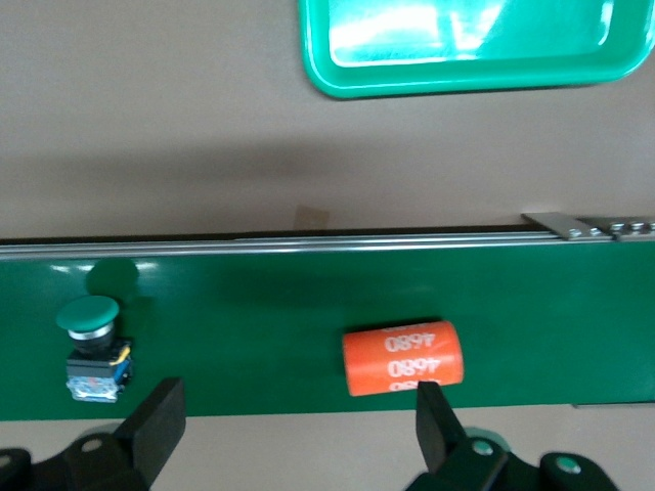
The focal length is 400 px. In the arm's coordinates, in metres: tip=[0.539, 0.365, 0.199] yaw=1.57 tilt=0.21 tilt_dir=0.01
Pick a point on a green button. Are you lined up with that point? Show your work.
Green button: at (92, 312)
Spot straight below the gripper: (312, 268)
Gap right in the picture ~ -0.160 m
Gap up in the picture ~ -0.027 m
Picture right, in the arm's axes = (cos(yaw), sin(yaw)) = (cos(1.57), sin(1.57)) = (0.001, 1.000)
Picture up, in the arm's axes = (-sin(yaw), cos(yaw)) = (-1.000, 0.001)
Move = gap right * picture right + gap up * picture up = -0.160 * (0.001, 1.000) + (-0.027) * (-1.000, 0.001) = (0.027, -0.160) m
Target = tip + move = (0.539, 0.365) + (0.027, -0.160) = (0.566, 0.205) m
Length of the move = sqrt(0.027**2 + (-0.160)**2) = 0.162 m
Lined up (within 0.02 m)? 0.162 >= 0.02, so no
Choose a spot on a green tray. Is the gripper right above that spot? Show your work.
Green tray: at (366, 48)
Spot straight below the gripper: (312, 268)
Gap right in the picture ~ 0.043 m
Gap up in the picture ~ 0.155 m
Picture right, in the arm's axes = (cos(yaw), sin(yaw)) = (cos(1.57), sin(1.57)) = (0.001, 1.000)
Picture up, in the arm's axes = (-sin(yaw), cos(yaw)) = (-1.000, 0.001)
Move = gap right * picture right + gap up * picture up = 0.043 * (0.001, 1.000) + 0.155 * (-1.000, 0.001) = (-0.155, 0.043) m
Target = tip + move = (0.539, 0.365) + (-0.155, 0.043) = (0.384, 0.408) m
Length of the move = sqrt((-0.155)**2 + 0.043**2) = 0.161 m
Lined up (within 0.02 m)? 0.161 >= 0.02, so no
